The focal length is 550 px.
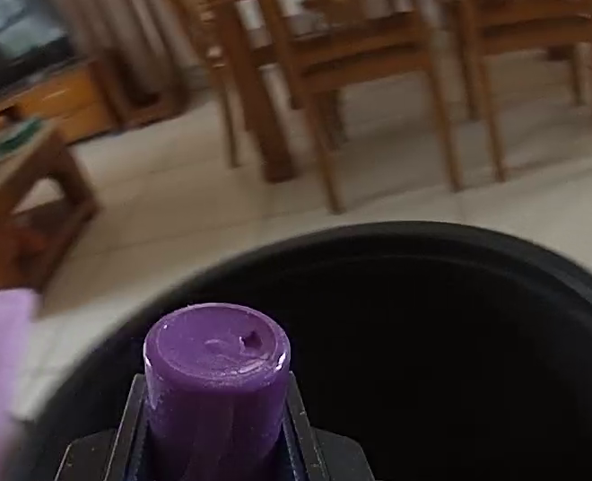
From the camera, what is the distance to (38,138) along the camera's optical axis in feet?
6.682

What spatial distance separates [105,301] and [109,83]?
1.852m

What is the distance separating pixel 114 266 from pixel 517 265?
185.6 centimetres

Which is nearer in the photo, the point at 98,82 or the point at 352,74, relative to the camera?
the point at 352,74

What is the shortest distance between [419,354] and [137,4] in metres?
3.230

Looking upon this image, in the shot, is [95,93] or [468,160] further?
[95,93]

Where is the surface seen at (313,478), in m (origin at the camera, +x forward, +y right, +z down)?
(0.088, 0.004, 0.040)

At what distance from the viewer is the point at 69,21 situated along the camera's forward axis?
121.81 inches

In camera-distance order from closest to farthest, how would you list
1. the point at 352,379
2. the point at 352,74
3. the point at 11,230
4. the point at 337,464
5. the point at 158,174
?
the point at 337,464 → the point at 352,379 → the point at 352,74 → the point at 11,230 → the point at 158,174

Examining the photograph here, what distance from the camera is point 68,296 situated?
1865 mm

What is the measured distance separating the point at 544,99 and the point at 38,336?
6.902ft

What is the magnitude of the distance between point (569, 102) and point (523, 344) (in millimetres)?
2086

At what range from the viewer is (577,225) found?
1.428 m

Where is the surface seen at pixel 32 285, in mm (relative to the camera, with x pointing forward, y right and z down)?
(1879, -962, 163)

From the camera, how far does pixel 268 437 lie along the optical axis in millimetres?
100

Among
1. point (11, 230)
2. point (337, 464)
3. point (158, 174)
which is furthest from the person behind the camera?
point (158, 174)

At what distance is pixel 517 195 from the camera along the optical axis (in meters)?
1.615

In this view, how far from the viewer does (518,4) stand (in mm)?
1480

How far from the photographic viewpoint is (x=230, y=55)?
6.114ft

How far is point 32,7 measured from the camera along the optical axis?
10.019 feet

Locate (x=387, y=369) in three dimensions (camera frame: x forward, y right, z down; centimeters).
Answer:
(30.6, 5.3, 7.1)

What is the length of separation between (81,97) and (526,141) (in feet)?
8.380

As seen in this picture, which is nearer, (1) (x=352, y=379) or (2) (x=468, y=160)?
(1) (x=352, y=379)
